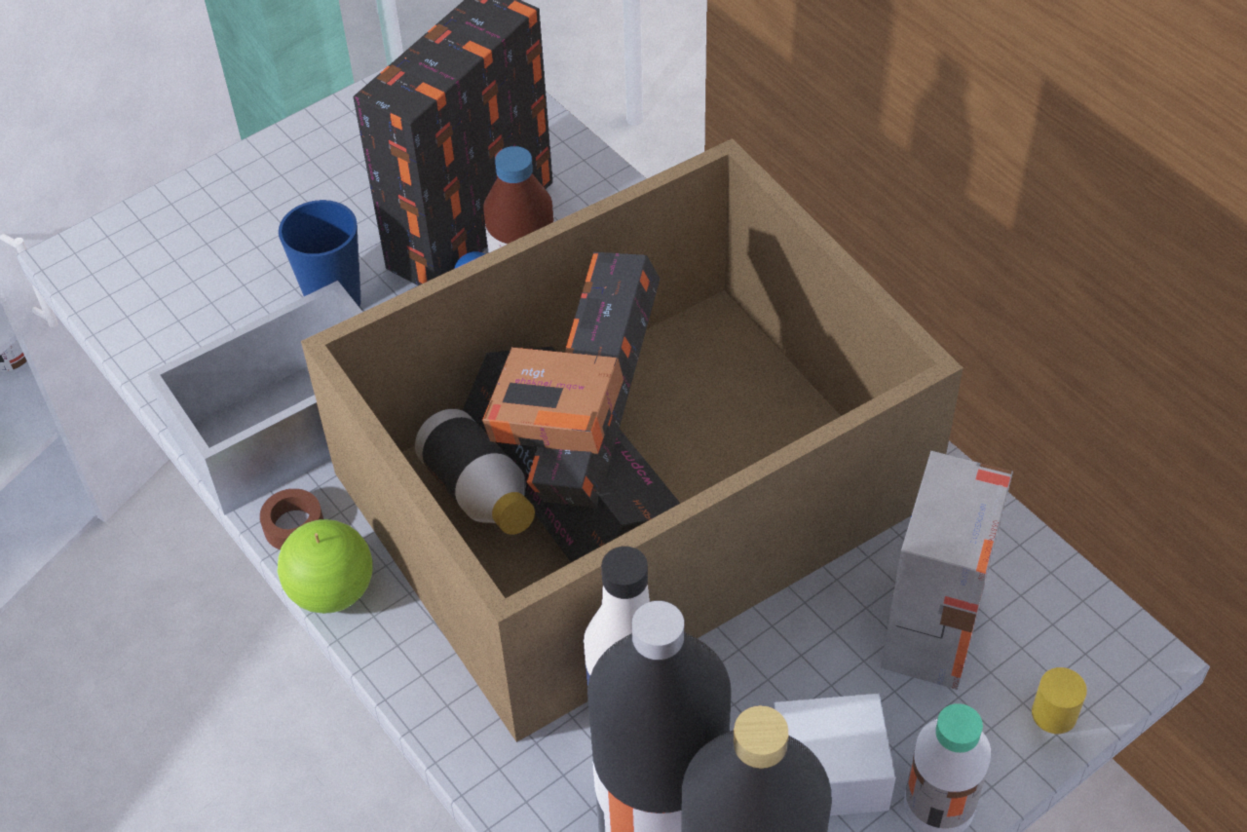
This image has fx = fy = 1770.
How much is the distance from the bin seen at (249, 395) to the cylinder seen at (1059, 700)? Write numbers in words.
Seventy-two centimetres
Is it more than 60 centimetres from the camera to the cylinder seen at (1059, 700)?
Yep
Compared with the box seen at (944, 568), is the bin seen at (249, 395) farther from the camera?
Yep
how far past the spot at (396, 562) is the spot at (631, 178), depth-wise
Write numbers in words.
Twenty-seven centimetres
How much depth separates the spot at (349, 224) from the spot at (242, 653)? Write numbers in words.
Eighty centimetres
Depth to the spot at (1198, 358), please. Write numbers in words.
One hundred sixty-nine centimetres
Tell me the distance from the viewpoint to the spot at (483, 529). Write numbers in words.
One hundred forty-four centimetres
